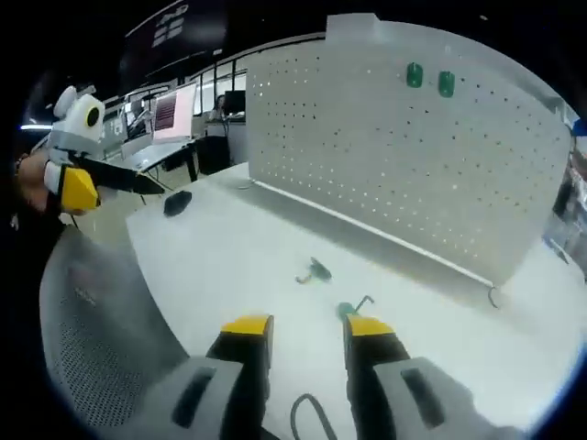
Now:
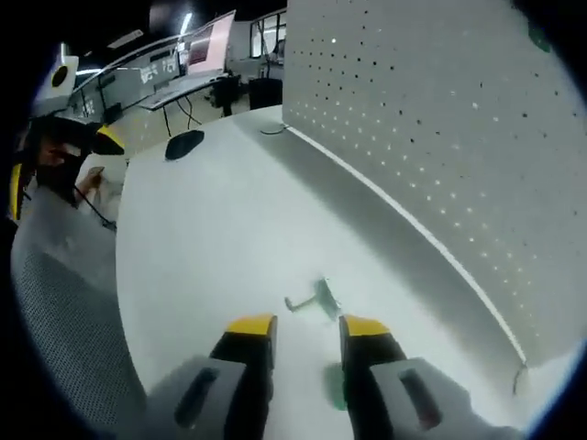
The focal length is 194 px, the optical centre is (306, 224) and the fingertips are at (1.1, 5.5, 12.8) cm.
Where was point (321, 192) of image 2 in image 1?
[296, 221]
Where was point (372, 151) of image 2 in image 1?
[329, 189]
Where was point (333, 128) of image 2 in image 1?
[291, 177]
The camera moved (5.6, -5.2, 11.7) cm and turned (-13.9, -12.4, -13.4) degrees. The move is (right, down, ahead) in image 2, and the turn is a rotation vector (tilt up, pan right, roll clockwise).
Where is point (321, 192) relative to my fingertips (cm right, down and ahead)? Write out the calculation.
Match in image 1: (296, 221)
Lens distortion: small
Without the rotation = (296, 221) rotated by (13.9, 12.4, 13.4) degrees = (345, 175)
Disparity in x = 345 - 321 = 24 px
Pixels from centre = 345 - 306 = 39 px
Depth = (focal length × move right - pixels from centre × move ahead) / disparity = (194 × 5.6 - 39 × 11.7) / 24 = (1086.4 - 456.3) / 24 = 630.1 / 24 = 26.3 cm
Right of the camera = (x - centre x) × depth / focal length = (321 - 306) × 26.3 / 194 = 2.0 cm
Down from the camera = (y - centre y) × depth / focal length = (192 - 224) × 26.3 / 194 = -4.3 cm
From the fingertips = (right, down, depth) - fingertips = (2.0, -4.3, 26.3) - (1.1, 5.5, 12.8) = (0.9, -9.8, 13.5) cm
Would closing now pinch that exact spot? no
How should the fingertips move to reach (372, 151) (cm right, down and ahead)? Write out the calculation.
Match in image 1: (329, 189)
Lens distortion: too large to triangulate
Estimated depth ≈ 24.4 cm
Right of the camera ≈ 9.2 cm
Down from the camera ≈ -10.2 cm
From the fingertips = (right, down, depth) - fingertips = (9.2, -10.2, 24.4) - (1.1, 5.5, 12.8) = (8.1, -15.7, 11.6) cm
Would closing now pinch that exact spot? no
